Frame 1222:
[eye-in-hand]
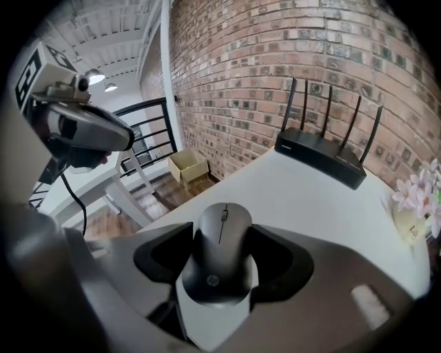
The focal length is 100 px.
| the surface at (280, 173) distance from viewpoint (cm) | 20 |
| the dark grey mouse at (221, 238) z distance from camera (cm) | 9 |
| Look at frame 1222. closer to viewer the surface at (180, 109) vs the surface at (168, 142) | surface at (180, 109) |
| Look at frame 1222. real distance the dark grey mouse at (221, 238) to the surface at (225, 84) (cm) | 78 |
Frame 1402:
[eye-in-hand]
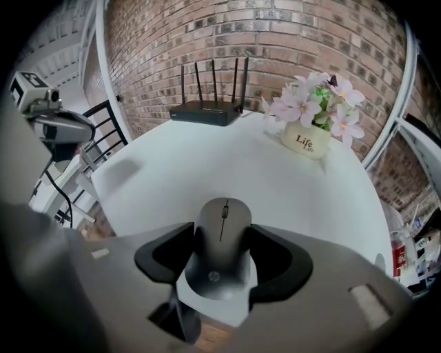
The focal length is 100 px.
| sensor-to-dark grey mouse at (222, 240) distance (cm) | 10 |
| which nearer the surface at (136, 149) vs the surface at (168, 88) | surface at (136, 149) |
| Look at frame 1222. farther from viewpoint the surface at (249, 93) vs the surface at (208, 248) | surface at (249, 93) |
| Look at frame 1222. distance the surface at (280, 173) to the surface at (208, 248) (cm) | 19 |
